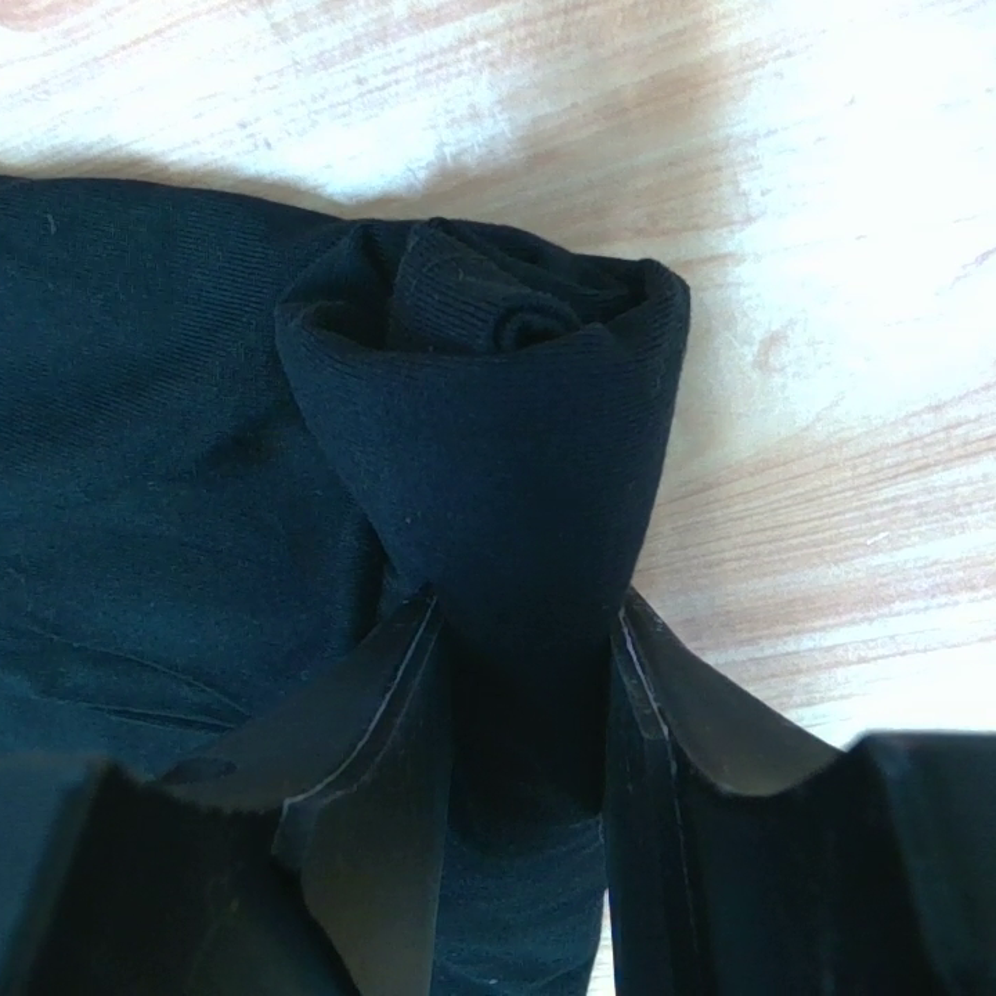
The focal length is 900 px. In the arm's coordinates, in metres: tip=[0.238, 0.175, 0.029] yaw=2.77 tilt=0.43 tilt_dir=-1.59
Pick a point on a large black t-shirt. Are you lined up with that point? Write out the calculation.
Large black t-shirt: at (89, 426)
Going straight down, the gripper lands at: (520, 597)
Error right in the picture: about -0.076 m
Error up in the picture: about 0.025 m
Picture right, in the arm's axes = (cos(yaw), sin(yaw)) = (cos(2.77), sin(2.77)) = (-0.932, 0.363)
Picture up, in the arm's axes = (-sin(yaw), cos(yaw)) = (-0.363, -0.932)
Move = error right * picture right + error up * picture up = -0.076 * (-0.932, 0.363) + 0.025 * (-0.363, -0.932) = (0.062, -0.051) m
New position = tip + move = (0.238, 0.175) + (0.062, -0.051) = (0.300, 0.124) m
Distance to move = sqrt(0.062^2 + (-0.051)^2) = 0.080 m
Lined up (within 0.02 m)? 0.080 >= 0.02, so no
